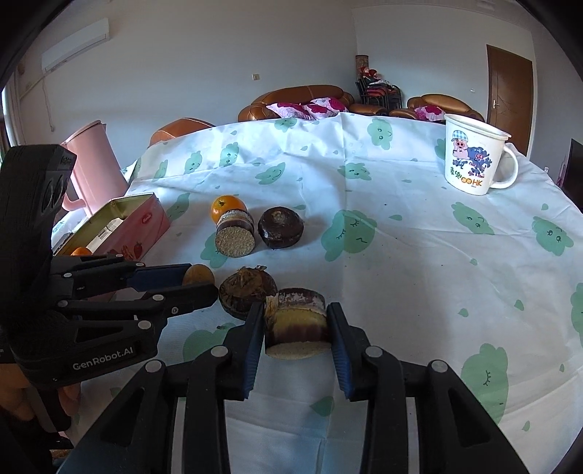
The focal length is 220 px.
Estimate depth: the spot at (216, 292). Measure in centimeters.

15.2cm

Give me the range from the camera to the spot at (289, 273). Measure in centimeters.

17.2cm

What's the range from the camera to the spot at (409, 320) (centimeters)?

12.5cm

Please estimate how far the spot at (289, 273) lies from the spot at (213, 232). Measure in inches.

4.2in

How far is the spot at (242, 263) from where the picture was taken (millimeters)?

188mm

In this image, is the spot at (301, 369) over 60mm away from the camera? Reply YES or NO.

YES

